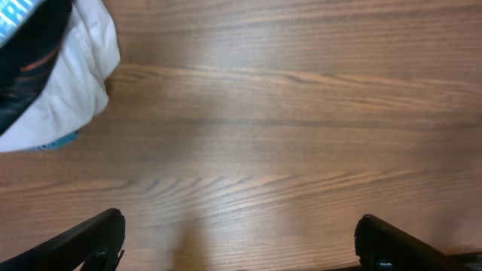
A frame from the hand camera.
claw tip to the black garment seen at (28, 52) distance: 24.3 cm
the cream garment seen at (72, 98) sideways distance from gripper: 18.3 cm to the left
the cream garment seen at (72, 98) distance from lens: 26.3 cm
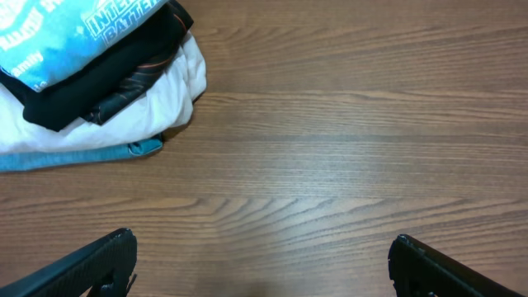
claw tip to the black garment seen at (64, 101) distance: 30.1 cm
